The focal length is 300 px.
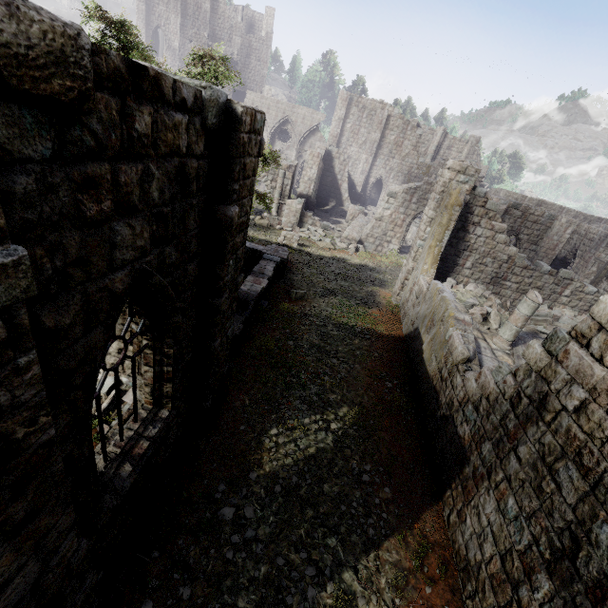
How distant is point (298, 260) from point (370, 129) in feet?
93.2

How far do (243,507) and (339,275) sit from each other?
47.0ft

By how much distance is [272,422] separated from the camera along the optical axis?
7719mm

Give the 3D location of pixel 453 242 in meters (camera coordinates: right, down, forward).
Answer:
(7.36, -3.02, 14.96)

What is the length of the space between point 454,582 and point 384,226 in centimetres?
2185

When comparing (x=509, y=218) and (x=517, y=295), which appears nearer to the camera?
(x=517, y=295)

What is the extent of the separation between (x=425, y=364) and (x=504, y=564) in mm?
5768

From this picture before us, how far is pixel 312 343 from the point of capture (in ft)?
37.4

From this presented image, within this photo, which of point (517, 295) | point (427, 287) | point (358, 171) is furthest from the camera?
point (358, 171)

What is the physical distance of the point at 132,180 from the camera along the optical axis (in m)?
2.76

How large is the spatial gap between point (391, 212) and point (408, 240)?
6.24 m

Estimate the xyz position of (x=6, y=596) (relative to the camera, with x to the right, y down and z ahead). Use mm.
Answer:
(-2034, 1995, 2076)

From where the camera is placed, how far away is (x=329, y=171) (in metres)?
32.1

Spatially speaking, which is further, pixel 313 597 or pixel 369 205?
pixel 369 205

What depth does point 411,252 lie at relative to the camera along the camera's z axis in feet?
52.1

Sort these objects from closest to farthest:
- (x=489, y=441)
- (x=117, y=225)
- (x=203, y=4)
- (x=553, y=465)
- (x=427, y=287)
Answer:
1. (x=117, y=225)
2. (x=553, y=465)
3. (x=489, y=441)
4. (x=427, y=287)
5. (x=203, y=4)

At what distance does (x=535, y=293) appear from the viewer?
10.6m

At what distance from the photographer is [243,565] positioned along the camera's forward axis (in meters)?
5.07

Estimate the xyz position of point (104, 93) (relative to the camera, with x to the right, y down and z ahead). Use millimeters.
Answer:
(-1457, -1533, 2215)

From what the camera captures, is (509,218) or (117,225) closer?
(117,225)

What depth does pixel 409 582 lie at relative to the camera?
542 centimetres

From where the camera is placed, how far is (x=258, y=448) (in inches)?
277

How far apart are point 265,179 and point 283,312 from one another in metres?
14.9
